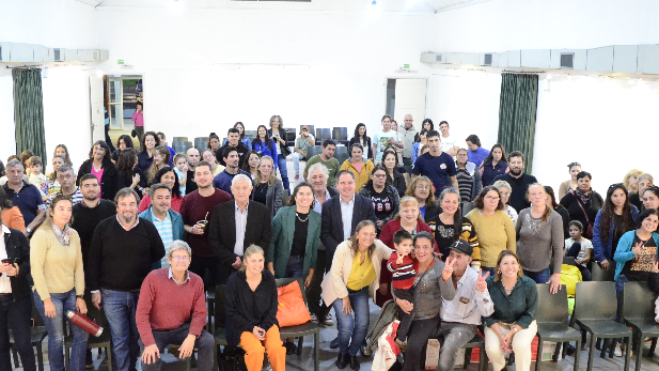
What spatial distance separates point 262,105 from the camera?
1561cm

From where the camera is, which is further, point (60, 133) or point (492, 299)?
point (60, 133)

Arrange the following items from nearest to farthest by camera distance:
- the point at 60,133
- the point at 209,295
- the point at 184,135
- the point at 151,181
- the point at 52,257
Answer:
the point at 52,257
the point at 209,295
the point at 151,181
the point at 60,133
the point at 184,135

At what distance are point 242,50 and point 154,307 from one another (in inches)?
455

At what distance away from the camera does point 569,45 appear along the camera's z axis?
9.10 m

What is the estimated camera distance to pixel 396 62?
1606cm

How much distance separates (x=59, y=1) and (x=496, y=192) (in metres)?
9.08

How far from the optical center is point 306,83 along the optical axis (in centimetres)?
1573

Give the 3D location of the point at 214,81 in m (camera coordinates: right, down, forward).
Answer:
(-2.80, -2.51, 15.39)

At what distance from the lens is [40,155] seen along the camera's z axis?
10284 millimetres

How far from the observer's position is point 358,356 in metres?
5.45

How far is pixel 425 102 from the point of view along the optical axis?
53.3ft

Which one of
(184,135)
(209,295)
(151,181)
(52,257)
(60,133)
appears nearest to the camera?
(52,257)

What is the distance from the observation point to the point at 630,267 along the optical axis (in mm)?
5723

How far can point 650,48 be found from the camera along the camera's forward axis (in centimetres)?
676

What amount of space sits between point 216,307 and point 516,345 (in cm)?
233

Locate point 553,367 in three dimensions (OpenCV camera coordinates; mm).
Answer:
(1894, 1538, 5459)

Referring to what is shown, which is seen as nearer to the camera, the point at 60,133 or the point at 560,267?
the point at 560,267

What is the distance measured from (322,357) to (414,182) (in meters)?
1.85

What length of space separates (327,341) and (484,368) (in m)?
1.46

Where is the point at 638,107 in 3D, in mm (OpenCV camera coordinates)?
(3693, -930, 7900)

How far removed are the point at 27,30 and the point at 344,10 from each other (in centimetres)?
815

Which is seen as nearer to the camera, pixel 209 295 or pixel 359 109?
pixel 209 295
